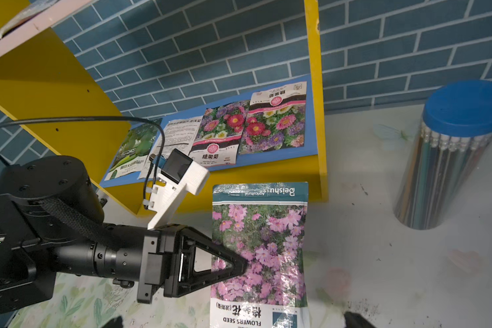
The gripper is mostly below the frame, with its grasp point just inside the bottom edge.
**what correction lines the end effector up with the blue lid located at [470, 108]? horizontal and vertical
(in inches) A rough figure will do.**
right 10 inches, up 2 inches

**How much further along its pointing direction must the tool tip go to reach the level of the hollyhock bag located at [259, 311] (inches)? A rough figure will do.**
4 inches

**What is the projected distance from the fingertips to the blue lid located at [470, 108] along the approach direction (inches)? A rough figure will do.**
7 inches

